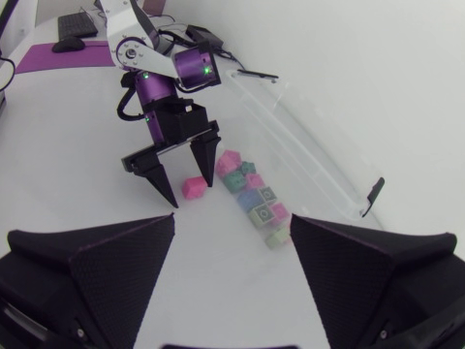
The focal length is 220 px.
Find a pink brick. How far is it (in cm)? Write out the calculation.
Location: (196, 185)
Opposite edges: (182, 190), (206, 185)
Apparent span = sqrt((206 - 182)**2 + (190 - 185)**2) = 25 px
Physical span ~ 4.0 cm
Distance from the camera = focal length * physical span / apparent span = 220 * 4.0 / 25 = 35.2 cm
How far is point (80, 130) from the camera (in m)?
0.345
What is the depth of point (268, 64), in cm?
83.1
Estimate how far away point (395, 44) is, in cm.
43.5
